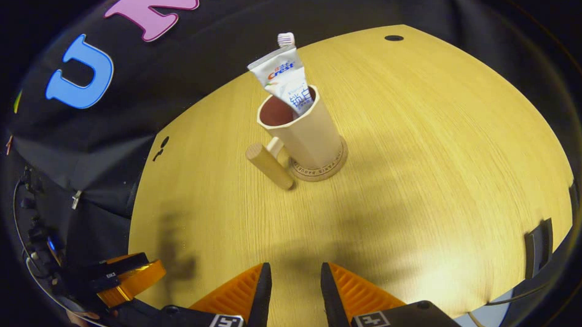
Question: How distant is the cup located at (310, 132) from the toothpaste tube located at (284, 78)? (in inches) Format: JSON
Answer: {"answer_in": 3}

Question: Tell me how far into the scene the toothpaste tube located at (284, 78) sits, measured from the camera. (in inches) Format: JSON
Answer: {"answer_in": 7}

Question: Please tell me the depth of the coaster located at (325, 170) as seen from the camera. (in inches) Format: JSON
Answer: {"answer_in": 11}

Question: Out of the spot at pixel (431, 107) and the cup located at (310, 132), which is closer in? Format: JSON
Answer: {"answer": "cup located at (310, 132)"}

Question: Tell me by how much the spot at pixel (365, 102) is farther from the camera than the spot at pixel (307, 248). (in inches) Format: JSON
Answer: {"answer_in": 3}

Question: From the camera, how far is the spot at pixel (422, 256)? (in inches) Format: JSON
Answer: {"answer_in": 6}

Question: Range to the spot at pixel (278, 109)? (in inches) Format: JSON
Answer: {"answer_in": 10}

Question: Distance of the spot at pixel (328, 206) from the lens? (in inches) Format: JSON
Answer: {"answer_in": 10}

